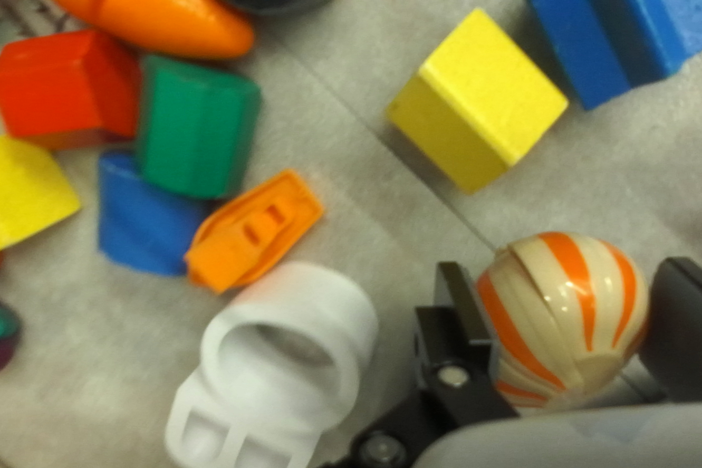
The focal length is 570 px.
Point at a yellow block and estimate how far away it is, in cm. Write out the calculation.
Location: (479, 100)
Endpoints: (427, 156), (525, 55)
Span in the image = sqrt((525 - 427)^2 + (156 - 55)^2) = 141 px
Actual span: about 3.9 cm
Depth = focal length * actual span / span in the image = 570 * 3.9 / 141 = 15.8 cm
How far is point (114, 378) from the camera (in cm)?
29.4
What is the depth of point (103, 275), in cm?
26.6
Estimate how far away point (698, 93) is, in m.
0.175
